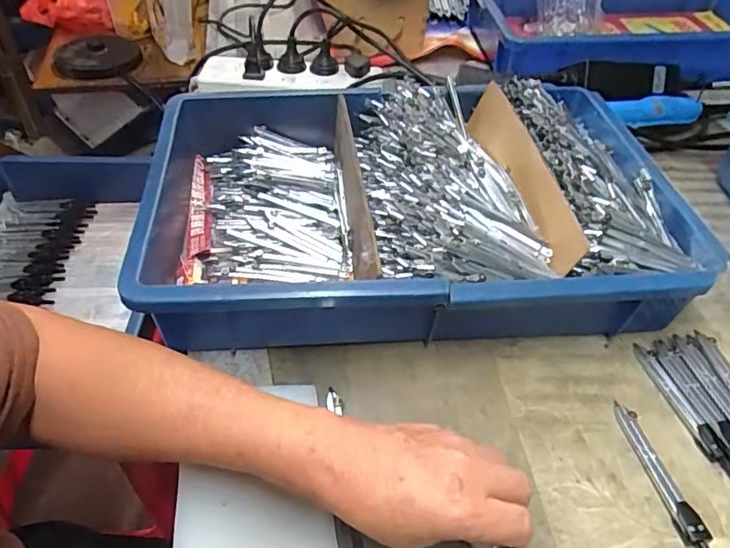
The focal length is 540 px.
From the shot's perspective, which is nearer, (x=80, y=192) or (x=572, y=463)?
(x=572, y=463)

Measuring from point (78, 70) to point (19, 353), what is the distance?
2.561 feet

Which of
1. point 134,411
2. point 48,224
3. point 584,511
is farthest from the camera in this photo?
point 48,224

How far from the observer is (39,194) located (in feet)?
2.373

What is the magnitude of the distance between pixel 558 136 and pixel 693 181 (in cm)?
21.9

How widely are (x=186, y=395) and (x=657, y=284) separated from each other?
315 mm

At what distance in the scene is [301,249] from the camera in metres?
0.470

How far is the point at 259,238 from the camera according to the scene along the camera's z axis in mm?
468

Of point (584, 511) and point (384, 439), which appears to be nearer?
point (384, 439)

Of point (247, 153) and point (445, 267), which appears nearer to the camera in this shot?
point (445, 267)

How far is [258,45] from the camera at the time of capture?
667 millimetres

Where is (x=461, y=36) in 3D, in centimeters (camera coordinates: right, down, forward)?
(14.4, -35.6, 83.7)

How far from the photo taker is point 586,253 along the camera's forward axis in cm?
40.3

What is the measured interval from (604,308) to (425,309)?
129 mm

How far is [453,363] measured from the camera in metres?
0.409

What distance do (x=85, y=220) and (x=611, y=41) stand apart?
692mm

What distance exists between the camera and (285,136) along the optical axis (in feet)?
1.835

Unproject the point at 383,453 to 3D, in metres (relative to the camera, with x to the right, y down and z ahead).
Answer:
(0.010, 0.094, 0.279)

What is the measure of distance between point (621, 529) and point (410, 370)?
0.164 metres

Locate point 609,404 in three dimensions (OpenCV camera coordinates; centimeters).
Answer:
(17.5, 9.4, 39.3)

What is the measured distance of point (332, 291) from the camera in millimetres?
355

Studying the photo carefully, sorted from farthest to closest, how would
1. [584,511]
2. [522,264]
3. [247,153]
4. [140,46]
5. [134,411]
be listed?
1. [140,46]
2. [247,153]
3. [522,264]
4. [584,511]
5. [134,411]

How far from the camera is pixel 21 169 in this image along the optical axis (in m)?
0.696
